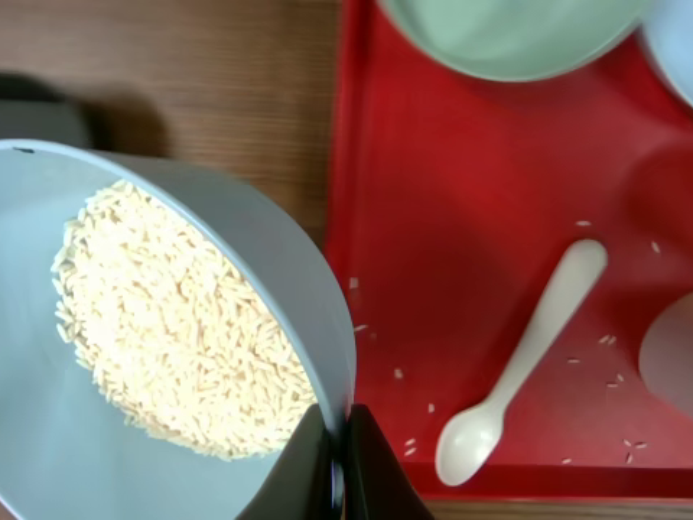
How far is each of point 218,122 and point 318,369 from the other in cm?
17.2

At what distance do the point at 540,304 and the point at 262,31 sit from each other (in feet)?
0.637

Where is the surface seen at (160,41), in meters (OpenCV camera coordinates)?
(-0.084, -0.099, 0.210)

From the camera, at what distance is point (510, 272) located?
25.0cm

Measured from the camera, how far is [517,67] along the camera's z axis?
19.5cm

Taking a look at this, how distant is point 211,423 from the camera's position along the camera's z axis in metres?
0.137

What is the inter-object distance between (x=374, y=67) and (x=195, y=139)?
91 millimetres

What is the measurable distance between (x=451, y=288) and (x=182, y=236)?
16.5 cm

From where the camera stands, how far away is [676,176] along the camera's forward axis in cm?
24.0

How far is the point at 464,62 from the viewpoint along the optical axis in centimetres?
20.6

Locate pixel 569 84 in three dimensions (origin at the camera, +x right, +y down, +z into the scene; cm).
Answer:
(10.7, -8.4, 22.5)

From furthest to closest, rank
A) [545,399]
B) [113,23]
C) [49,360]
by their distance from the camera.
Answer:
[545,399] > [113,23] > [49,360]

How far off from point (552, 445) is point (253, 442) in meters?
0.222

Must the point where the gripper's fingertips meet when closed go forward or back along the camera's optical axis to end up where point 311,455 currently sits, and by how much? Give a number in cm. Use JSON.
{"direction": "back", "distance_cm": 2.5}

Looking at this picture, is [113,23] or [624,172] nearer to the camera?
[113,23]

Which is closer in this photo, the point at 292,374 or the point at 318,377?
the point at 318,377

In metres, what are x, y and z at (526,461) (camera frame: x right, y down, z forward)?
(0.111, 0.124, 0.287)

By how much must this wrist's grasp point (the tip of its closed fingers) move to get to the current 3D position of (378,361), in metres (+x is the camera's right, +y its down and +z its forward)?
(0.020, 0.022, 0.165)

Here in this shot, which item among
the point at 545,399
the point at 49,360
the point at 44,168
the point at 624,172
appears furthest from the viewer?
the point at 545,399

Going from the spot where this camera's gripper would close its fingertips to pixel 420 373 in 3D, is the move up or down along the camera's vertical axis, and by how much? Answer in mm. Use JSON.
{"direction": "down", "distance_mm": 30}

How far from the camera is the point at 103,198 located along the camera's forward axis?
0.399ft

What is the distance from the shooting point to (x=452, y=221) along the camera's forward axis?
0.241 metres

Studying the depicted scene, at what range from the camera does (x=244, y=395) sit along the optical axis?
0.131 m

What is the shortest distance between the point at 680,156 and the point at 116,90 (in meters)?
0.279

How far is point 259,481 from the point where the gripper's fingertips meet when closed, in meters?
0.051

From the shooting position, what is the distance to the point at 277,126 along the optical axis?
224mm

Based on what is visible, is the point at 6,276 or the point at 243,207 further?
the point at 6,276
